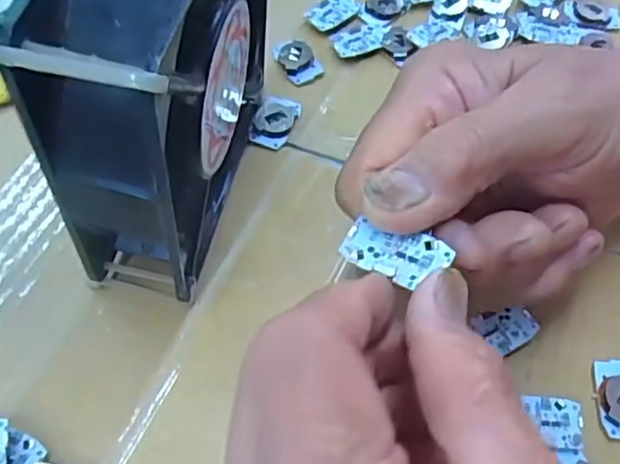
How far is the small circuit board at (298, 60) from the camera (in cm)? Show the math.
Opposite edges: (286, 42), (311, 83)
Physical span ~ 2.4 cm
Span in pixels = sqrt((311 - 286)**2 + (83 - 42)**2) = 48 px
Focal length ~ 620 px
Depth = focal length * physical span / span in pixels = 620 * 2.4 / 48 = 31.0 cm
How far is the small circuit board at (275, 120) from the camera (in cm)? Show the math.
Opposite edges: (286, 98), (261, 147)
Physical span ~ 2.5 cm
Span in pixels = sqrt((286 - 261)**2 + (147 - 98)**2) = 55 px
Depth = focal length * physical span / span in pixels = 620 * 2.5 / 55 = 28.2 cm
